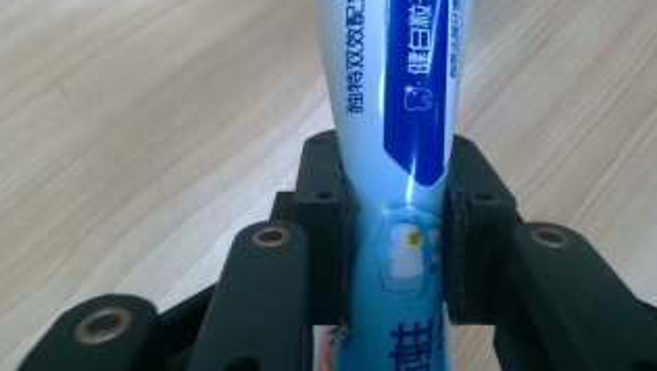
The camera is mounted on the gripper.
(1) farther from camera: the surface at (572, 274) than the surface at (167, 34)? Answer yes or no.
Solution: No
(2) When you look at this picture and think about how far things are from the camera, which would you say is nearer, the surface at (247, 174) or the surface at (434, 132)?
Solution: The surface at (434, 132)
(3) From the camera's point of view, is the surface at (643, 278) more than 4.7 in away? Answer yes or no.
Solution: Yes
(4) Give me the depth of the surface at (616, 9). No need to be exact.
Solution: 10 in
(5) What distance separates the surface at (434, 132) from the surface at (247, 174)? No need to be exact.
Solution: 6 in
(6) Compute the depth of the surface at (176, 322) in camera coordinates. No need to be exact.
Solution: 3 in
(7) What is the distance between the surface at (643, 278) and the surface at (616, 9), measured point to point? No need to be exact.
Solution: 6 in
